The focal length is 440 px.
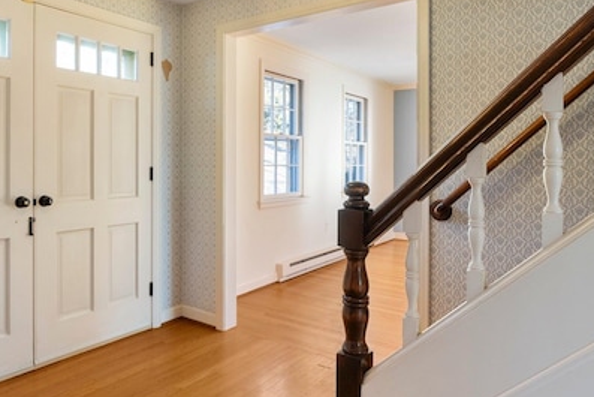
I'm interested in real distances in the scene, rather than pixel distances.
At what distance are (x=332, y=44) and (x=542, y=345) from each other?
385cm

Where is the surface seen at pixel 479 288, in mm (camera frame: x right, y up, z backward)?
(516, -249, -1298)

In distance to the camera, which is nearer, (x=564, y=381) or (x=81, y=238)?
(x=564, y=381)

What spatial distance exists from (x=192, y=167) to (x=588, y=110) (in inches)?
98.3

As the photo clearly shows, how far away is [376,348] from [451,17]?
2.05 m

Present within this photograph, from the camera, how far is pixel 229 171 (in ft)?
10.5

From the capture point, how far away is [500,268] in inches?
83.8

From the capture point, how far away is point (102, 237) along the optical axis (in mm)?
2879

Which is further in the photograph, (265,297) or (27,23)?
(265,297)

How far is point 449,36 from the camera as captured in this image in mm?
2220

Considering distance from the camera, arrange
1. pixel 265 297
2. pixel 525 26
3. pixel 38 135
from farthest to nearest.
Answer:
pixel 265 297, pixel 38 135, pixel 525 26

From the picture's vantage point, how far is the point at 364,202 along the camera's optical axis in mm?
1509

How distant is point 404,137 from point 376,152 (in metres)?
0.77

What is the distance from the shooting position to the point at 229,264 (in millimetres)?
3264

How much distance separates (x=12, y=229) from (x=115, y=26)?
1457mm

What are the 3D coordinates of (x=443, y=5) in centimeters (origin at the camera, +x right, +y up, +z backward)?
(76, 101, -222)

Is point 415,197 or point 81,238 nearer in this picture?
point 415,197

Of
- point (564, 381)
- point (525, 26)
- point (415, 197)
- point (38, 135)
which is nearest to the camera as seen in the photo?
point (564, 381)

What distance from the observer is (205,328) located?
3281 mm

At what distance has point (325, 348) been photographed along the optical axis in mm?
2984

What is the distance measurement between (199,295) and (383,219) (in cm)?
226

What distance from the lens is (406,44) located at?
14.7 feet

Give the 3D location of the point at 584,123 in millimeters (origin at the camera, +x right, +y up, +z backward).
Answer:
(1230, 329, -1918)
